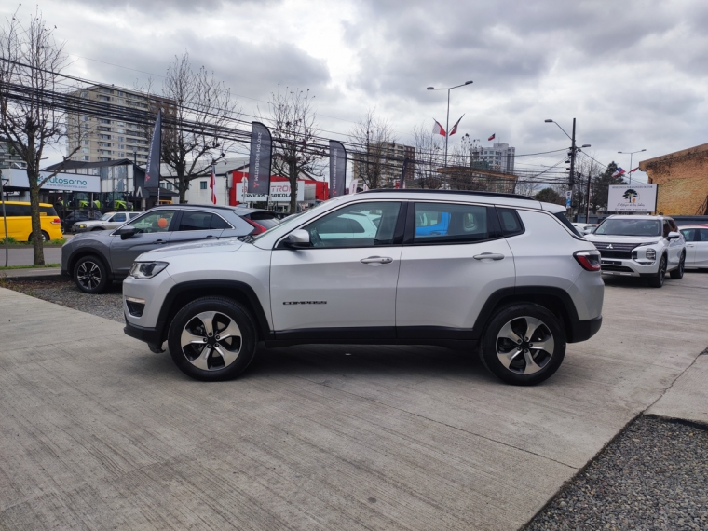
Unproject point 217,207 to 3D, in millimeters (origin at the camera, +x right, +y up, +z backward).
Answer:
(-2444, 1043, -9797)

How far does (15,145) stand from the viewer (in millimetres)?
12617

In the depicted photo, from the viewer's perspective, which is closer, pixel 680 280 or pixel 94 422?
pixel 94 422

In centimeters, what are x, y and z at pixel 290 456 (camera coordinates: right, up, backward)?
(-40, -120, -343)

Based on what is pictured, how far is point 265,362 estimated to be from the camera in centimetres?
556

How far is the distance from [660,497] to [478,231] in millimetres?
2537

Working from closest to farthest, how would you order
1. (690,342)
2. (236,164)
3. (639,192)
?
(690,342)
(639,192)
(236,164)

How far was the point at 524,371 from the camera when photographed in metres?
4.85

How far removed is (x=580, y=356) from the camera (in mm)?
5988

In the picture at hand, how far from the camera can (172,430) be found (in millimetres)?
3828

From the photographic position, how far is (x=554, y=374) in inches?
208

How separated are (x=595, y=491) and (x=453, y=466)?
0.80m

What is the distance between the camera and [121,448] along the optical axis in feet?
11.6

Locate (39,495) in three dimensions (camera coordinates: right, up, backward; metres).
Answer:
(-1.71, -1.25, -2.98)

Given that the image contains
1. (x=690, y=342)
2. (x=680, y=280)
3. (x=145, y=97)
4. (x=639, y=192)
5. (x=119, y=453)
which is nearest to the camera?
(x=119, y=453)

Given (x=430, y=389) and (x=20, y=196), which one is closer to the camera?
(x=430, y=389)

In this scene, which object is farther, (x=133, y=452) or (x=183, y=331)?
(x=183, y=331)

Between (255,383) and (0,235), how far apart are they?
77.9ft

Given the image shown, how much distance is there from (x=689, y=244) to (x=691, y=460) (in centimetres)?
1585

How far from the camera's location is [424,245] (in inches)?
191

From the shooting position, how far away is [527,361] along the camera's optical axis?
15.9ft

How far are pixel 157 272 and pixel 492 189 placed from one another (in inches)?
1500

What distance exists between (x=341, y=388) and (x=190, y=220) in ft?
19.5
